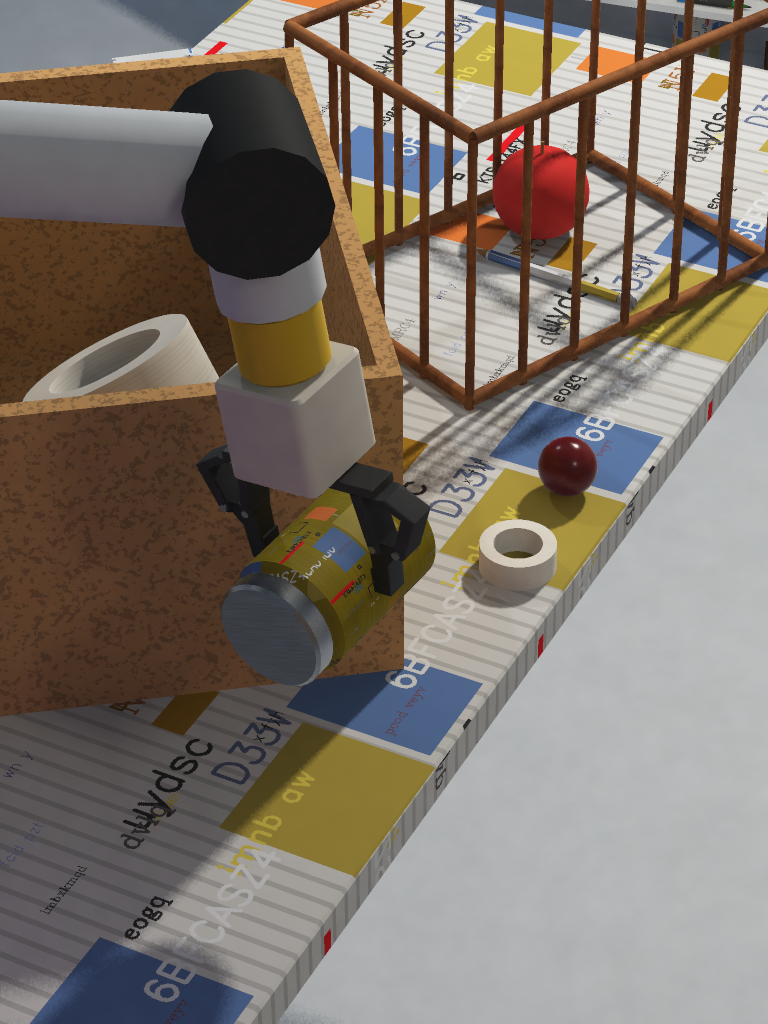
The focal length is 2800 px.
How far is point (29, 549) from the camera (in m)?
1.627
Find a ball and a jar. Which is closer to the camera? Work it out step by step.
Ball: pixel (567, 466), depth ≈ 184.3 cm
Jar: pixel (312, 593), depth ≈ 148.1 cm
Depths: 148.1 < 184.3
Closer to the camera: jar
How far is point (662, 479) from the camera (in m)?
1.922
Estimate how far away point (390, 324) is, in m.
2.036
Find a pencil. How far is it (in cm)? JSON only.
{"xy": [555, 276], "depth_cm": 207.4}
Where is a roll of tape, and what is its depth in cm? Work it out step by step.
Position in the image: (514, 568)
Endpoints: (479, 555), (556, 555)
Size in pixels = 556 - 479 = 77 px
True size ≈ 4.9 cm
Depth = focal length × true size / size in pixels = 2800 × 4.9 / 77 = 178.2 cm
